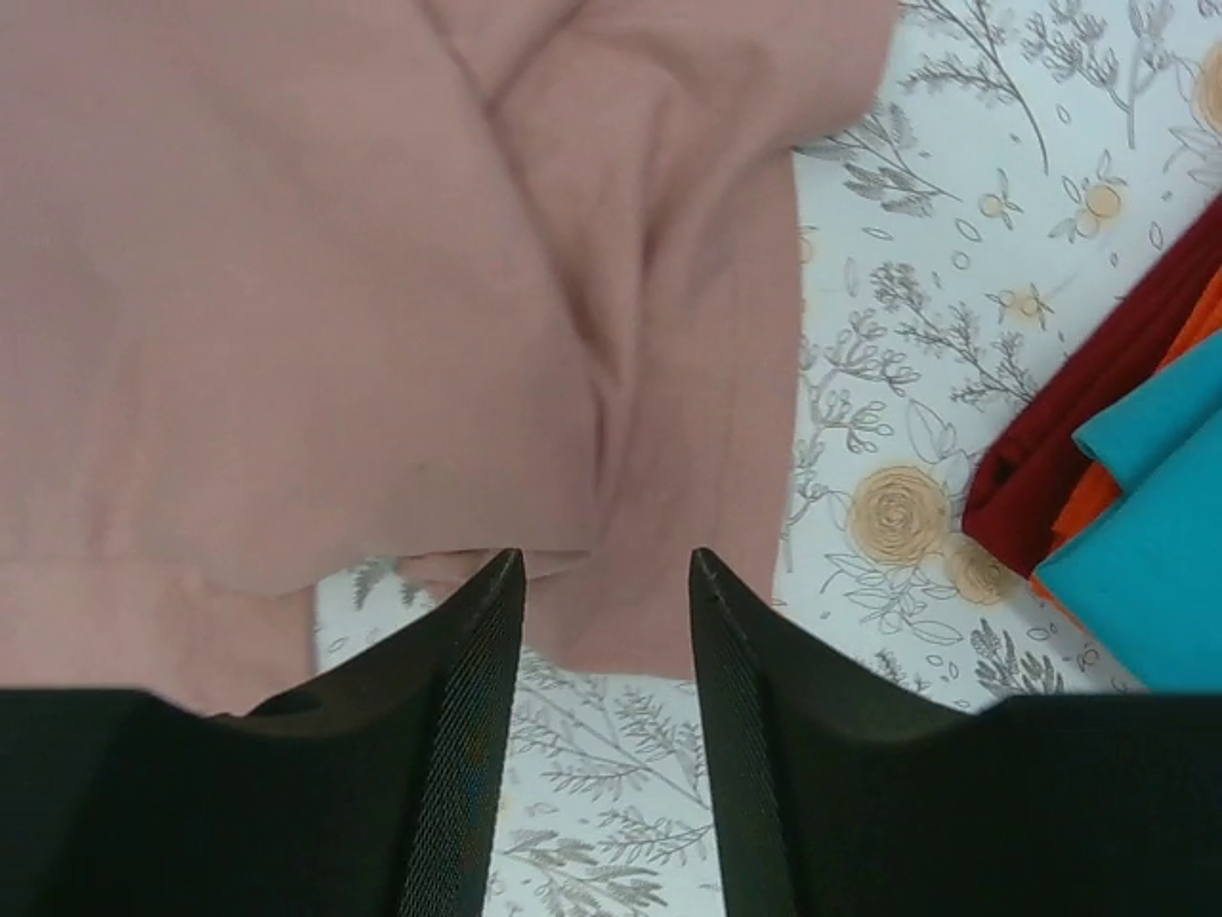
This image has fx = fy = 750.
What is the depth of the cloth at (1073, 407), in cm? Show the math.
Actual size ~ 13.0 cm
Opposite edges: (989, 549), (1165, 254)
Size in pixels = sqrt((1165 - 989)**2 + (549 - 254)**2) = 344 px
Distance from the camera = focal length * actual size / size in pixels = 750 * 13.0 / 344 = 28.3 cm
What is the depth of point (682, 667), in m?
0.293
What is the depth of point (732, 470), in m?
0.286
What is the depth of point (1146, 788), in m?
0.031
